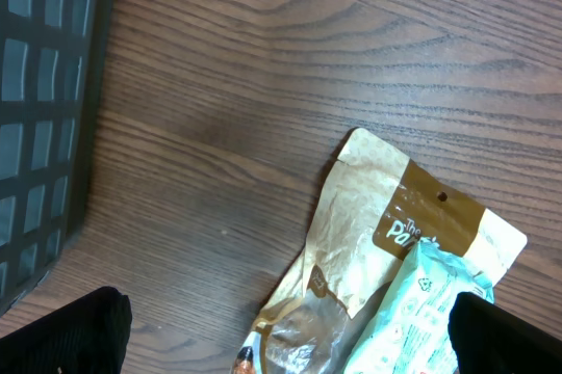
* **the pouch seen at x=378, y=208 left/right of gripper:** right
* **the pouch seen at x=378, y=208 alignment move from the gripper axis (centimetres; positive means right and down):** (6.1, 3.7)
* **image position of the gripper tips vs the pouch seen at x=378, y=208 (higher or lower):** lower
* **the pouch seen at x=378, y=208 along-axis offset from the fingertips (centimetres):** 12.2
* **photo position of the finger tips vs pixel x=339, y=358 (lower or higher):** higher
